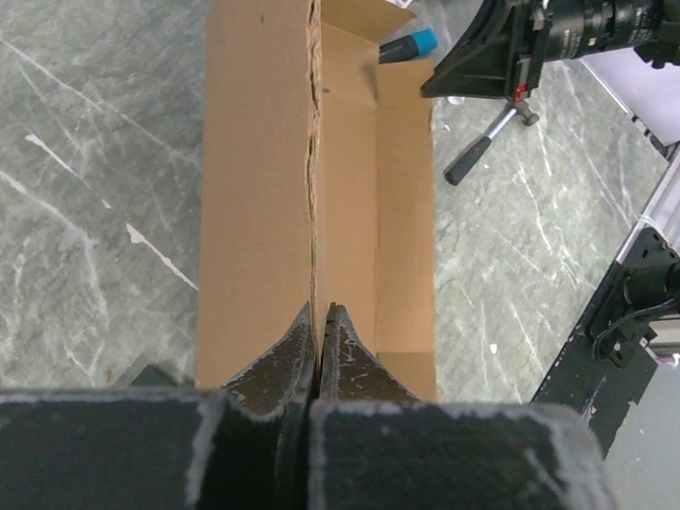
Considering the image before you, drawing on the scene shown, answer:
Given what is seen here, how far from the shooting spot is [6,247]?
38.2 cm

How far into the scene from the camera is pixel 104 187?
1.365ft

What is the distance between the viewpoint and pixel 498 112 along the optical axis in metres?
0.58

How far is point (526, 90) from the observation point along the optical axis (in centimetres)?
41.8

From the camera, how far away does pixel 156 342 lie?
40.2 cm

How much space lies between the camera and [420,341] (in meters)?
0.46

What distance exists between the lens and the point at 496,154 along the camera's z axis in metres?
0.57

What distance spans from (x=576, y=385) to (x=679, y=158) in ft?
1.34

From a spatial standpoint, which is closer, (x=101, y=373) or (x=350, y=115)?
(x=101, y=373)

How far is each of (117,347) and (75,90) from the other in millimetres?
240

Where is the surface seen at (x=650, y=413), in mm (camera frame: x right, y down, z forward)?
(387, 198, 557)

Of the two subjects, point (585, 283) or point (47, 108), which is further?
point (585, 283)

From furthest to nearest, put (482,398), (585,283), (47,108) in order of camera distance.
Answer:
1. (585,283)
2. (482,398)
3. (47,108)

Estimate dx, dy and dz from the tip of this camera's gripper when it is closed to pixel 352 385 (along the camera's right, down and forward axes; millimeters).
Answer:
(6, 5, -68)

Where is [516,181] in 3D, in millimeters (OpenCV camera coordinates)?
(222, -92, 570)

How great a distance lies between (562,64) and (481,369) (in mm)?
451

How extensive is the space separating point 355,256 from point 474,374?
7.48 inches

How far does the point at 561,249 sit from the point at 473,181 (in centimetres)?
14.5

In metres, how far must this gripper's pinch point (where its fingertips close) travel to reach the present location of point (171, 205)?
0.33

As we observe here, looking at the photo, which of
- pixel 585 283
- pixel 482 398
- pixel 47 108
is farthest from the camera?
pixel 585 283

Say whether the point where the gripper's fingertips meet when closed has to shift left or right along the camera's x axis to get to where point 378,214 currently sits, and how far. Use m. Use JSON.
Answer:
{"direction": "right", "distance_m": 0.043}

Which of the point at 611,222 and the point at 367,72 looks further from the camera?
the point at 611,222

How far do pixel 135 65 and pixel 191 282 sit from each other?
221 millimetres

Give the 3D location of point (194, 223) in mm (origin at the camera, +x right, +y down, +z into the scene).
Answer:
(-137, -30, 436)

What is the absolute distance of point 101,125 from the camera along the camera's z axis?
0.43 m

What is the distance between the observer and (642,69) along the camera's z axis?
65.3 centimetres

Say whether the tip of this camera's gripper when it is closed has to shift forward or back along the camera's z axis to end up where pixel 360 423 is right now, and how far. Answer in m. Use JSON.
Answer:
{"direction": "back", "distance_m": 0.117}
